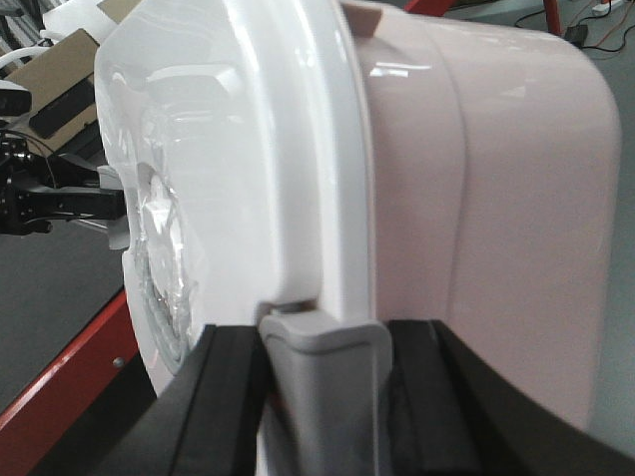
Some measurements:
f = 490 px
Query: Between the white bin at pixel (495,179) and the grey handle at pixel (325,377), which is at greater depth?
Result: The white bin
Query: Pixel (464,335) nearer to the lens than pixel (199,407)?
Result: No
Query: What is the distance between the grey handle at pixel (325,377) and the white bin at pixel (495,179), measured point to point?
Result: 0.064 m
